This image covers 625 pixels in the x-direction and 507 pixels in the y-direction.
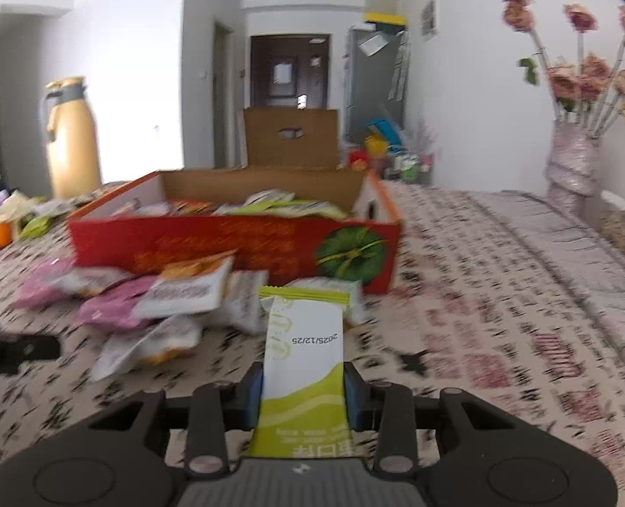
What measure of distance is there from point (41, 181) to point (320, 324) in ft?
13.672

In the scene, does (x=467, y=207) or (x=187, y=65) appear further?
(x=187, y=65)

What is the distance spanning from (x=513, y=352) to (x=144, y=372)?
0.915ft

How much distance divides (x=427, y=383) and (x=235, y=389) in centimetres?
14.4

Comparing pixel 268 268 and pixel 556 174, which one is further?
pixel 556 174

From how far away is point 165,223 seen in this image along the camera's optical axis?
25.8cm

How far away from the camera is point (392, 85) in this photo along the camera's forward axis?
2.741m

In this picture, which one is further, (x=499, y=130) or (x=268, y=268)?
(x=499, y=130)

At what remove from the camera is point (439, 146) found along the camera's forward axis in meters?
1.863

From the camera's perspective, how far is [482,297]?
292 mm

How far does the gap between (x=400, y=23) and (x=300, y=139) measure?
2.422 metres

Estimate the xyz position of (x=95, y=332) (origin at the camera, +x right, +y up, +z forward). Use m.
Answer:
(-0.179, -0.060, 0.218)

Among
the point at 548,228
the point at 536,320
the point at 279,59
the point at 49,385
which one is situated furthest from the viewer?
the point at 279,59

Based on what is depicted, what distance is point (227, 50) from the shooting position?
3.495 metres

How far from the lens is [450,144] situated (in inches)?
65.25

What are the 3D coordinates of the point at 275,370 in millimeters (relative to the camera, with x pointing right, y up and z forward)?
(-15, -48, 126)

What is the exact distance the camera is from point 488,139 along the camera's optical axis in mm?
1198

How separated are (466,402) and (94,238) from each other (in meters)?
0.326

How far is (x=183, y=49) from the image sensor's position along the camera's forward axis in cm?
230.5

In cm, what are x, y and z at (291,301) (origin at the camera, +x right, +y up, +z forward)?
(-1.0, -2.4, 16.2)

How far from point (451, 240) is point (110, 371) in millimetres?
424

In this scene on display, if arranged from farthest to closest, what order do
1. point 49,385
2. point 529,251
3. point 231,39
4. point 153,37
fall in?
1. point 231,39
2. point 153,37
3. point 529,251
4. point 49,385

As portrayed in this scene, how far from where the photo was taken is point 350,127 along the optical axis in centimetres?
294.9
